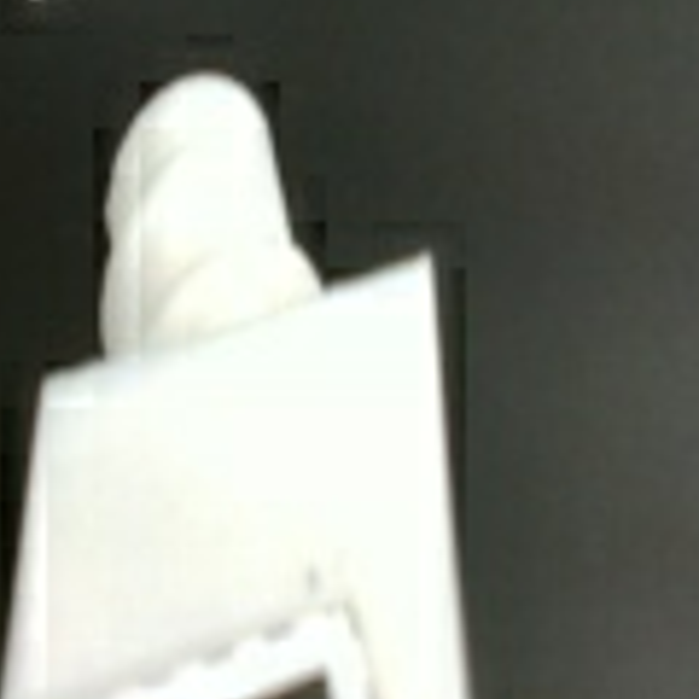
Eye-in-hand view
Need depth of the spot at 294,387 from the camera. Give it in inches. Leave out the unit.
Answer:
3.0
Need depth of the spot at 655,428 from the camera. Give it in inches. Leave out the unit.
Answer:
4.9
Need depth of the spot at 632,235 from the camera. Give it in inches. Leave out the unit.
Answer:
5.4
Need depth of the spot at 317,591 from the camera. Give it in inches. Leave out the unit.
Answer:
2.7
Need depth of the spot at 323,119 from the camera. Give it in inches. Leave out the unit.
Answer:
5.6
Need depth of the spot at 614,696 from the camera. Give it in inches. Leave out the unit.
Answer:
4.3
